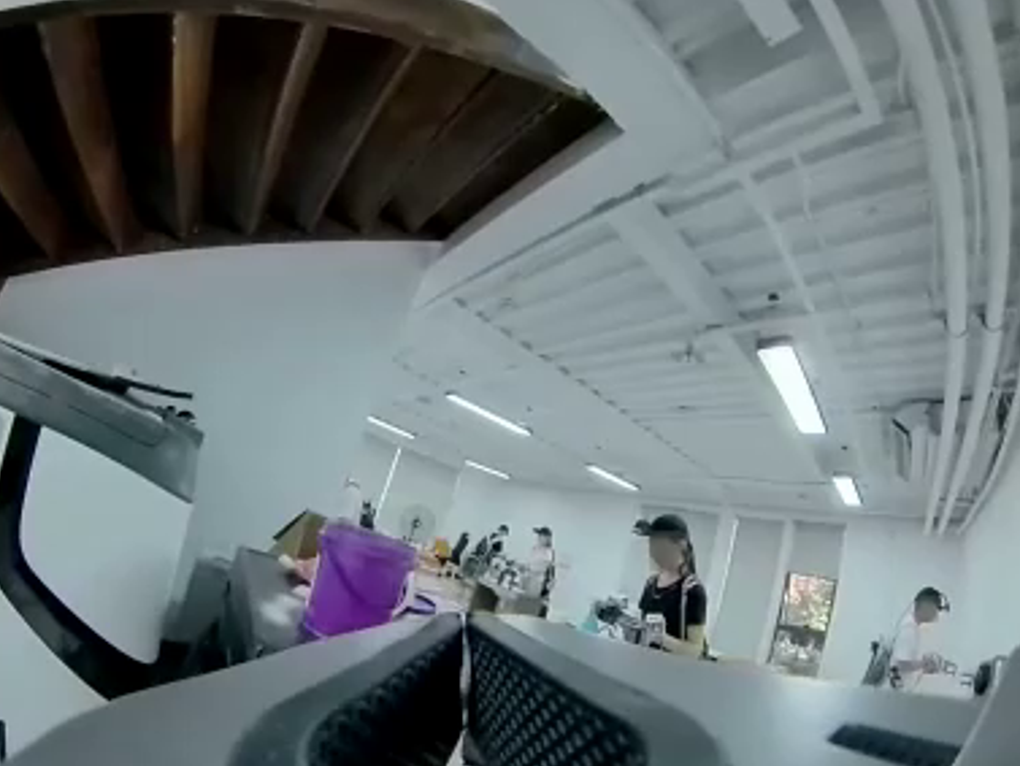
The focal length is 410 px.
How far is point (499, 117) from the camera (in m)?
1.26
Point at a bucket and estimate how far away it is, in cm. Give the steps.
Pixel: (363, 567)
Endpoints: (315, 576), (408, 594)
Size in the image = sqrt((408 - 315)^2 + (594 - 576)^2) = 95 px
Actual size: about 14.7 cm
Distance from the camera = focal length * actual size / size in the image = 410 * 14.7 / 95 = 63.4 cm
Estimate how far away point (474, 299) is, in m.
2.97
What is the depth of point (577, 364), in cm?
340.7
